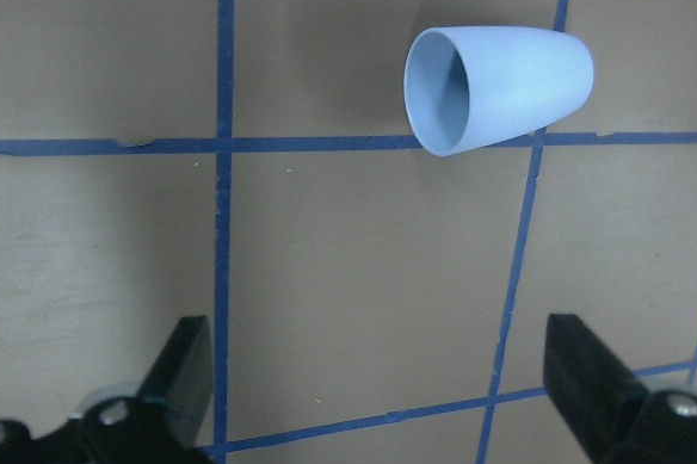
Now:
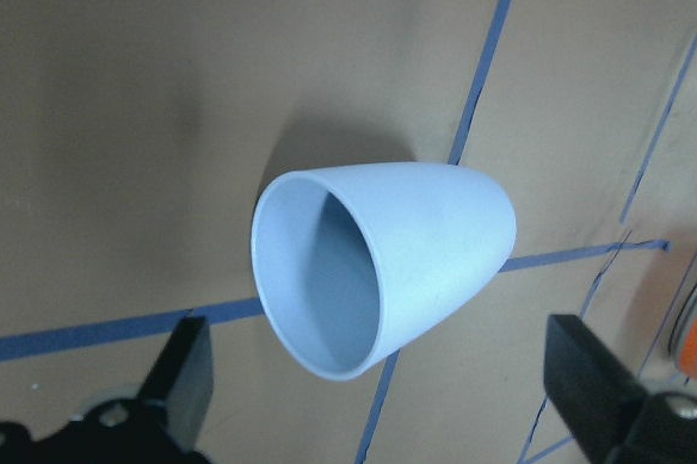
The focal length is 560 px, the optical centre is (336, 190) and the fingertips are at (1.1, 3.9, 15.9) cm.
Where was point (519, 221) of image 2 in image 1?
[635, 91]
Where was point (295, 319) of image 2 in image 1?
[431, 128]
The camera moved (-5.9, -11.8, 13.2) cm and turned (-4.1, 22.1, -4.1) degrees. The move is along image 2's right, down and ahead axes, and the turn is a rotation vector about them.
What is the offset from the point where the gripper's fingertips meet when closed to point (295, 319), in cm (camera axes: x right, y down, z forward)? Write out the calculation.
Match in image 1: (431, 128)
Lens distortion: small
Without the rotation = (431, 128) rotated by (4.1, -22.1, 4.1) degrees = (218, 85)
Shift in y = 85 - 319 = -234 px
Pixels from centre = 85 - 190 = -105 px
Depth = (focal length × move down - pixels from centre × move ahead) / shift = (560 × (-11.8) - (-105) × 13.2) / (-234) = (-6608 - (-1386)) / (-234) = -5222 / (-234) = 22.3 cm
Right of the camera = (x - centre x) × depth / focal length = (295 - 336) × 22.3 / 560 = -1.6 cm
Down from the camera = (y - centre y) × depth / focal length = (319 - 190) × 22.3 / 560 = 5.1 cm
From the fingertips = (right, down, depth) - fingertips = (-1.6, 5.1, 22.3) - (1.1, 3.9, 15.9) = (-2.7, 1.2, 6.4) cm
Is that point where the fingertips would close? no
